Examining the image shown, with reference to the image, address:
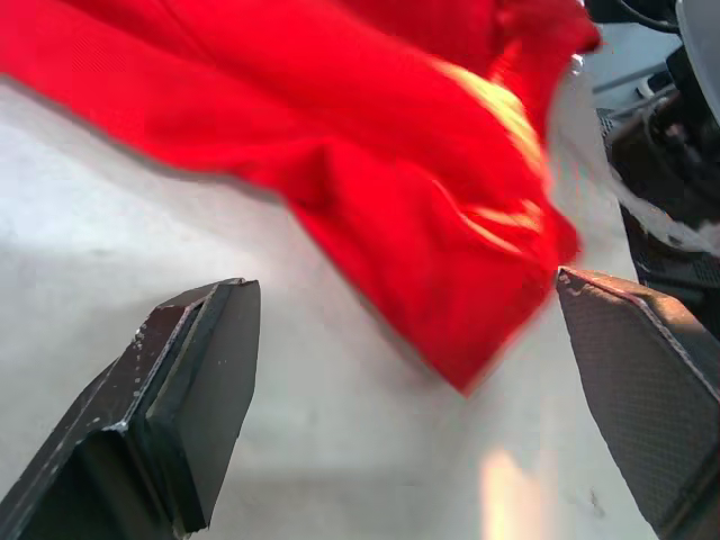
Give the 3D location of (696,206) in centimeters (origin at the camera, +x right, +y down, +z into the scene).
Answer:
(19.2, -3.6, 25.0)

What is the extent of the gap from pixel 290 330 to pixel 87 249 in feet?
0.164

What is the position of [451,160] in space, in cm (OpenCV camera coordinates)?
(2.4, -2.9, 11.8)

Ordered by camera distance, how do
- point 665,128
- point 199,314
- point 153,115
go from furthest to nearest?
point 665,128 → point 153,115 → point 199,314

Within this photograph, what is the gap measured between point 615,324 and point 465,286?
0.037 meters

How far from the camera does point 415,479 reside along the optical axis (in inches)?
4.20

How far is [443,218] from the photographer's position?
11.1cm

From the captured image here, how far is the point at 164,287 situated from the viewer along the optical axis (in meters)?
0.101

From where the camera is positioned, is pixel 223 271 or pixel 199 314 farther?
pixel 223 271

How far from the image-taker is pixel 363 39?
0.115m

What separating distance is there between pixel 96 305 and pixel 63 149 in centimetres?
3.9

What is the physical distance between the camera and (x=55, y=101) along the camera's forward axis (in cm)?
10.2

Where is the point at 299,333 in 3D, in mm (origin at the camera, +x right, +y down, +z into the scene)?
(-16, 17, 113)

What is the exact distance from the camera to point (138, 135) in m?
0.101

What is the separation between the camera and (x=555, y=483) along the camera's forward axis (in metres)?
0.118

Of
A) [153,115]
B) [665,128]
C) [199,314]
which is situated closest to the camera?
[199,314]

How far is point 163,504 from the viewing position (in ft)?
0.203

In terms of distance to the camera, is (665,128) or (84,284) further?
(665,128)

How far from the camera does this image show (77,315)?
0.090 meters

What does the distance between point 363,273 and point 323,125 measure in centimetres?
3.9

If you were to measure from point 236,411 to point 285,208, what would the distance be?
0.176 feet

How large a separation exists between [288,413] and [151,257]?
49mm

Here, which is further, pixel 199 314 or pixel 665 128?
pixel 665 128
